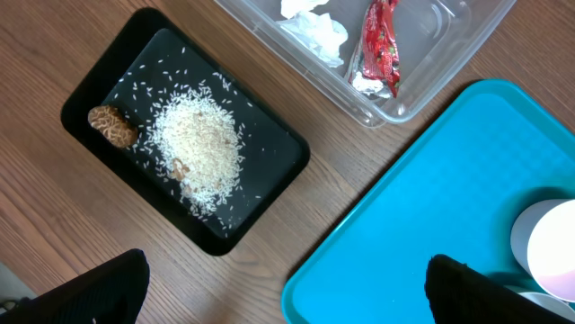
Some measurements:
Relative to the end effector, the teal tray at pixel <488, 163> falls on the right.
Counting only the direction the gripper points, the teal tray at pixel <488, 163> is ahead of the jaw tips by 264 millimeters.
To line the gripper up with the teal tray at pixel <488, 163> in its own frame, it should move 256 millimeters right and 91 millimeters down.
